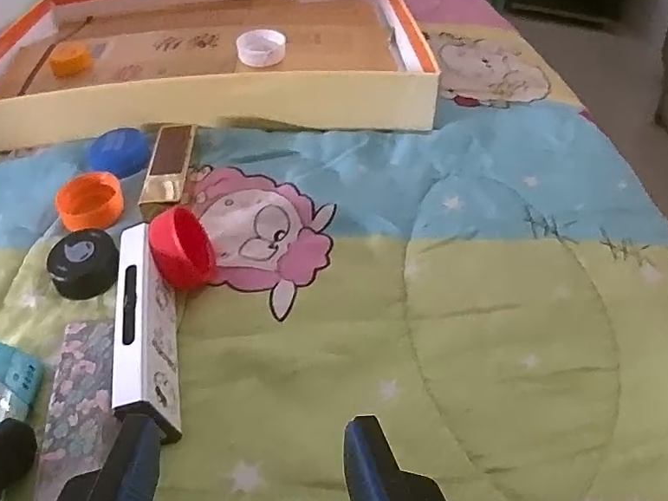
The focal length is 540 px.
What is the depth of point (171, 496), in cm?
14.7
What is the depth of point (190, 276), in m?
0.189
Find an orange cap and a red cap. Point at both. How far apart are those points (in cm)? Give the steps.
Orange cap: at (89, 203), depth ~ 23.8 cm
Red cap: at (180, 246), depth ~ 18.4 cm
Difference in the image plane ~ 5.7 cm
Depth difference = 23.8 - 18.4 = 5.4 cm
Distance = sqrt(difference in the image plane**2 + depth difference**2) = sqrt(5.7**2 + 5.4**2) = 7.9 cm
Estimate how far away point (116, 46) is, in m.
0.352
